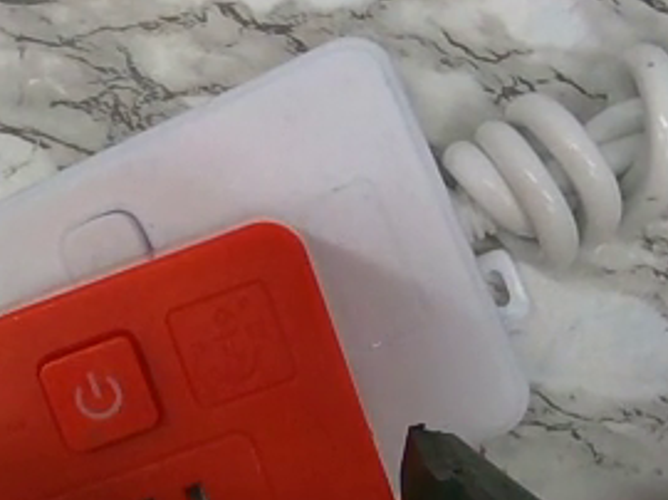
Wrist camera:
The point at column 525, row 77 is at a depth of 20.5 cm.
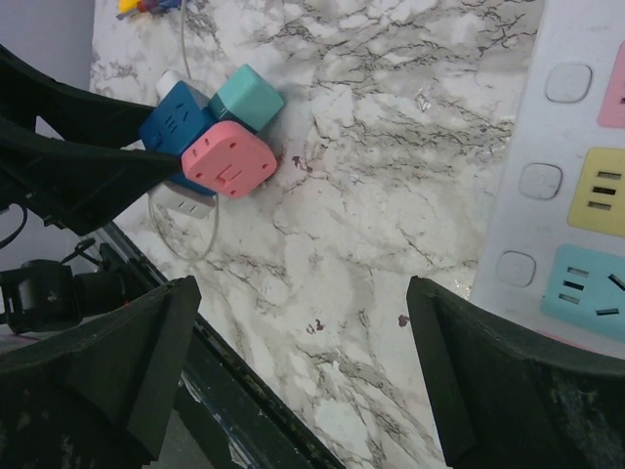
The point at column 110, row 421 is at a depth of 8.8 cm.
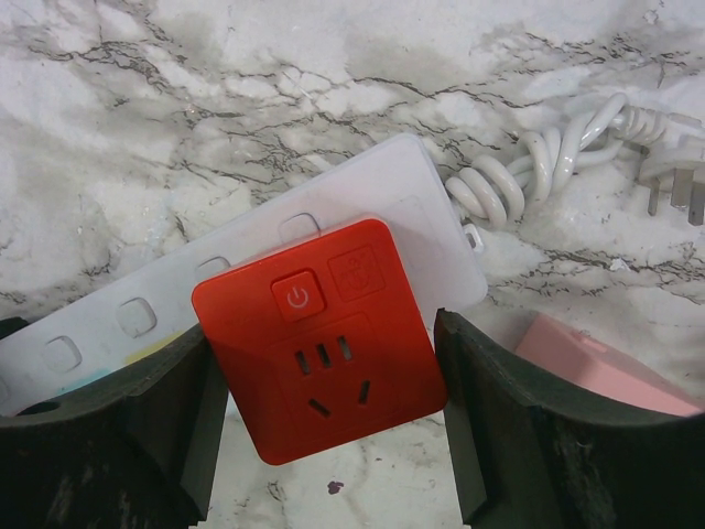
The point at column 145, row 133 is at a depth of 20.6 cm.
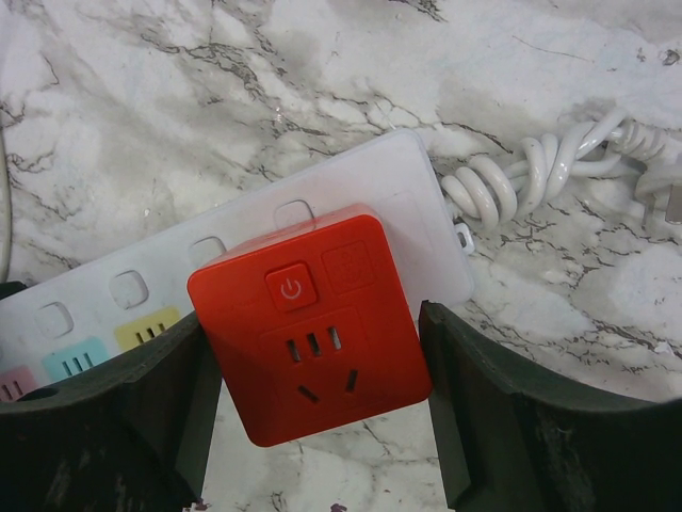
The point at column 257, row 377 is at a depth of 12.3 cm.
